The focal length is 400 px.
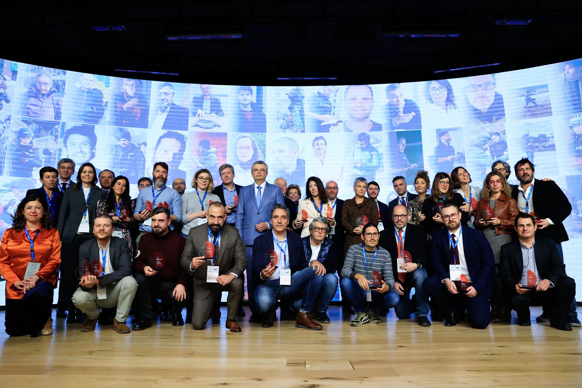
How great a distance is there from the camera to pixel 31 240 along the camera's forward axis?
3.61m

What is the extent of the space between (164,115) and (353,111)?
3294 millimetres

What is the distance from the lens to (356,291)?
4.04 metres

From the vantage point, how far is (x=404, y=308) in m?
4.28

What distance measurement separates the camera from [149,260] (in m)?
3.96

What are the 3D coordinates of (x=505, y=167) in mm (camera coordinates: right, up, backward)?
(2420, 300, -4488)

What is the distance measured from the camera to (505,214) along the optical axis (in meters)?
4.16

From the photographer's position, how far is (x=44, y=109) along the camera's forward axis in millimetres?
6082

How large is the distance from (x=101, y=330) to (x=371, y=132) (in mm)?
5072

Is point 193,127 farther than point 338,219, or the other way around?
point 193,127

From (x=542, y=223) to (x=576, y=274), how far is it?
2284 millimetres

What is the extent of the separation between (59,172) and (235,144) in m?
2.86

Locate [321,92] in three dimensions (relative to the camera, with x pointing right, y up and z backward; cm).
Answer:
(55, 184, -718)

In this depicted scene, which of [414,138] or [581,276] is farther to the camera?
[414,138]

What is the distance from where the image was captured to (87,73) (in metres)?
6.62

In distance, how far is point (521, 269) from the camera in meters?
3.88

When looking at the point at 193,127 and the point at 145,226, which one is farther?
the point at 193,127

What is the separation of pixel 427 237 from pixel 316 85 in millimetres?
3838

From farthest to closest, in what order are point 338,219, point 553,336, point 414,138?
point 414,138
point 338,219
point 553,336

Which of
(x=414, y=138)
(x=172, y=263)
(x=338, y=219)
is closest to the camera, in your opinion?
(x=172, y=263)

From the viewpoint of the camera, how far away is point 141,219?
4.39 meters

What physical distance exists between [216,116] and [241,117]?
1.42 ft

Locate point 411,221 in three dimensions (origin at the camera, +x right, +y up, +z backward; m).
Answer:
(1.48, -0.34, -4.88)
